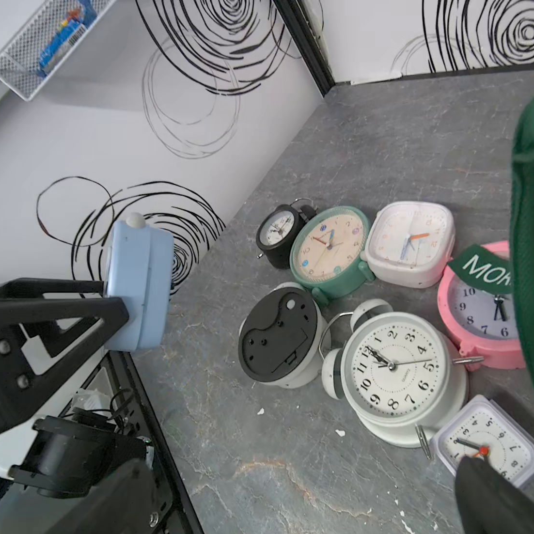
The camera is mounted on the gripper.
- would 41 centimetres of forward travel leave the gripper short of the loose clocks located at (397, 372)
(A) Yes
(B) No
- (B) No
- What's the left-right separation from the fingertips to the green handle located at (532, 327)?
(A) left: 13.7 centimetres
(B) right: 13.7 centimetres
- (B) right: 13.7 centimetres
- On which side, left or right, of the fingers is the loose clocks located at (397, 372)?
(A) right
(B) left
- (A) right
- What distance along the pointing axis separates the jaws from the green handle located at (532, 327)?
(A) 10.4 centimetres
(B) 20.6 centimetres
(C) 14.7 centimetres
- (A) 10.4 centimetres
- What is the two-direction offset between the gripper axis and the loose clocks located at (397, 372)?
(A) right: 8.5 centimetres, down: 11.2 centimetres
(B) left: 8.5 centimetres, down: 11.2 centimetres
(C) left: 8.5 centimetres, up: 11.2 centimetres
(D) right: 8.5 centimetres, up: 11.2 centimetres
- (A) right: 8.5 centimetres, down: 11.2 centimetres
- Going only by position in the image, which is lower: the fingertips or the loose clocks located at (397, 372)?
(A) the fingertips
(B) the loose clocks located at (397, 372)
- (A) the fingertips
